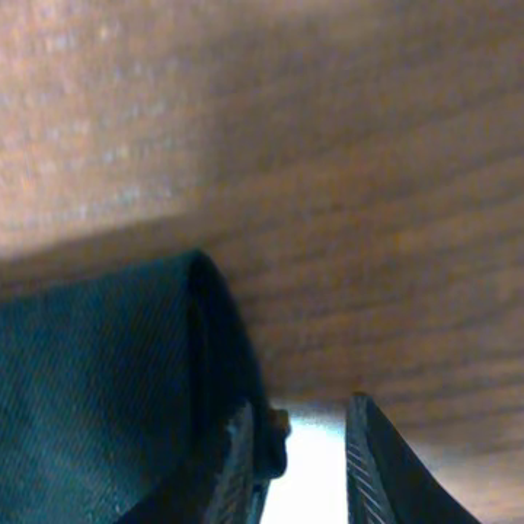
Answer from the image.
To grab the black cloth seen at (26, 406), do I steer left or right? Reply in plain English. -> To reach the black cloth seen at (26, 406), the hand has to go left.
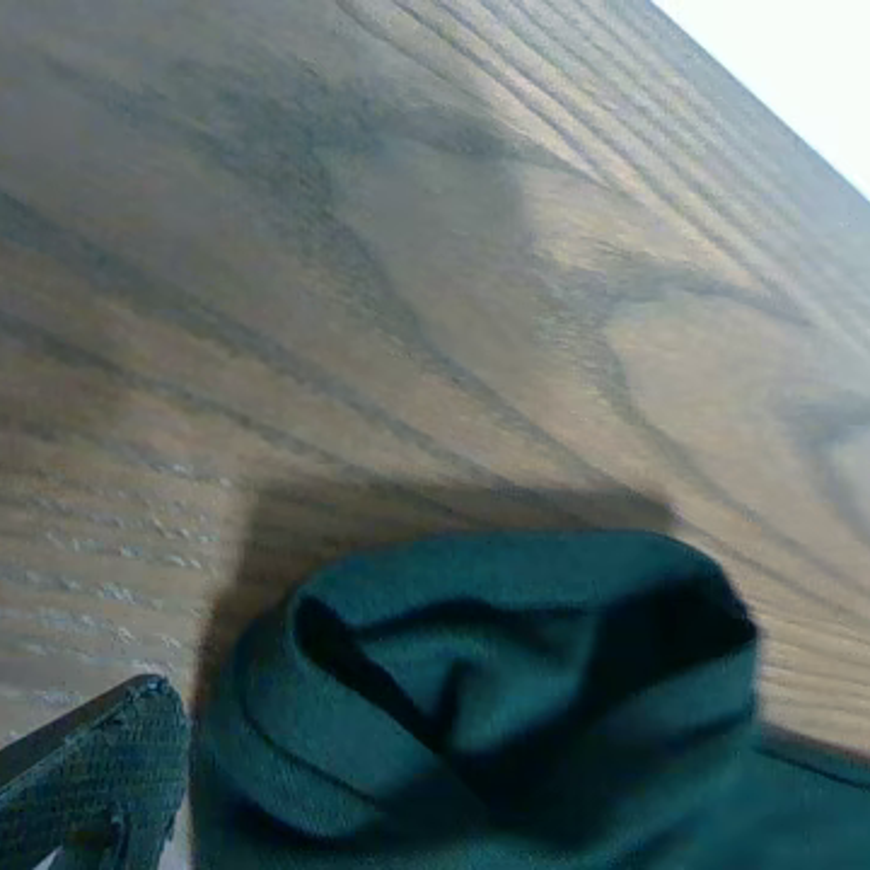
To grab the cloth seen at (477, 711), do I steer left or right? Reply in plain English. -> To reach the cloth seen at (477, 711), the hand has to go left.
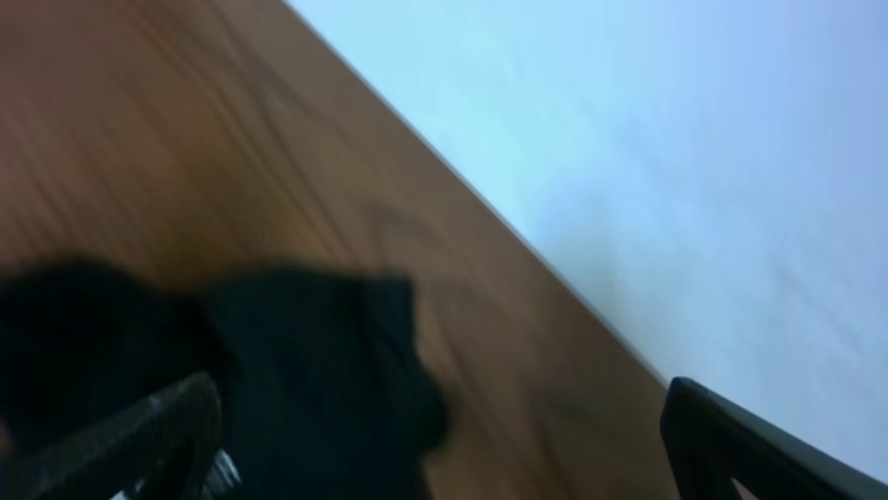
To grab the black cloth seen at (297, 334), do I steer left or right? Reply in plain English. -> To reach the black cloth seen at (297, 334), the hand has to go left.
